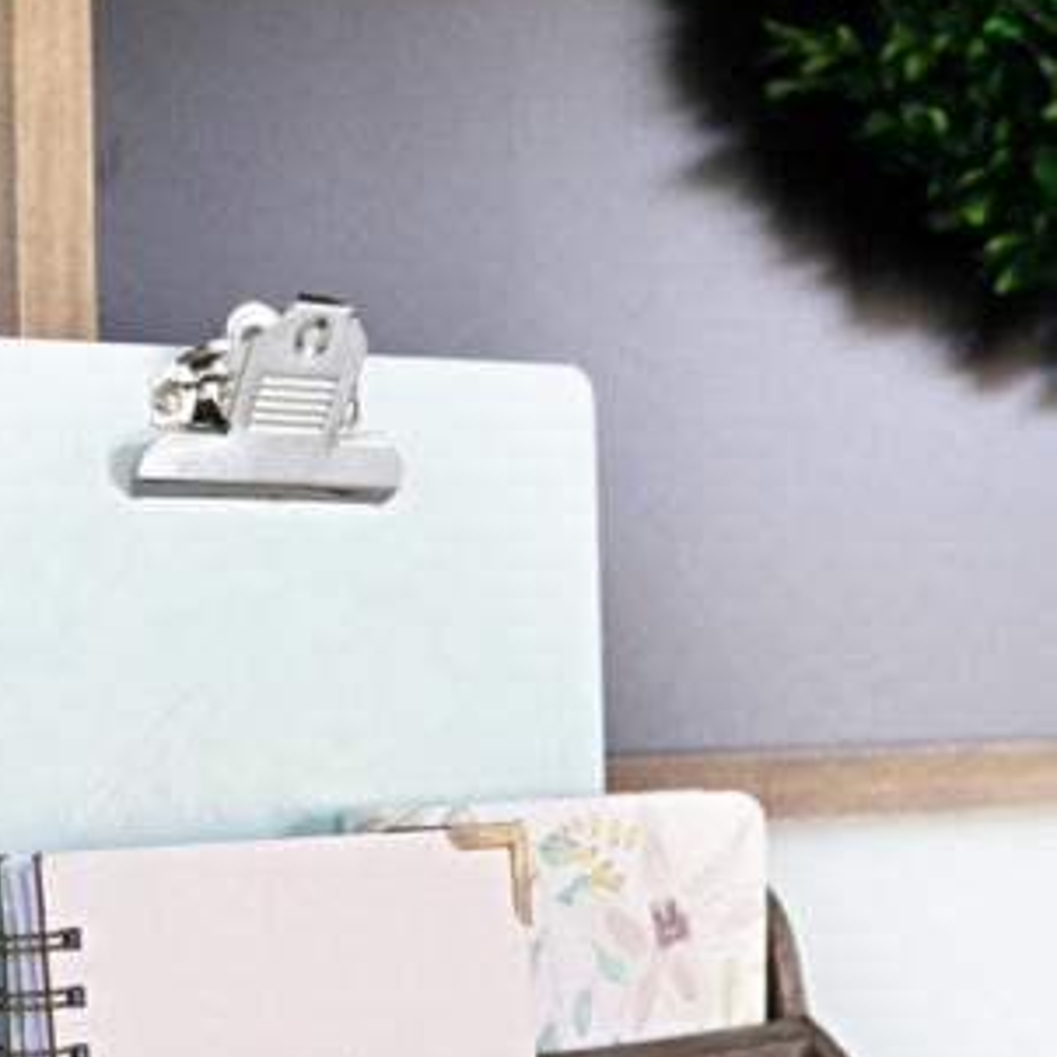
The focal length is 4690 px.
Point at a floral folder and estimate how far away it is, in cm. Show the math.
Position in the image: (635, 908)
Edges: (358, 813), (764, 971)
Span in the image = sqrt((764 - 358)^2 + (971 - 813)^2) = 436 px
Real span: about 13.6 cm
Depth = focal length * real span / span in the image = 4690 * 13.6 / 436 = 146.3 cm
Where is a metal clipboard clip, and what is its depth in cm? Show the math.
Position in the image: (271, 414)
Edges: (141, 456), (355, 390)
Span in the image = sqrt((355 - 141)^2 + (456 - 390)^2) = 224 px
Real span: about 6.7 cm
Depth = focal length * real span / span in the image = 4690 * 6.7 / 224 = 140.3 cm
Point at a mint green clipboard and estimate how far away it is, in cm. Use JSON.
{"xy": [190, 631], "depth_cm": 140.7}
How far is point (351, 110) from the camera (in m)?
1.512
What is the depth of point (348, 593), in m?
1.442
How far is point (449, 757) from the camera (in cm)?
146.7
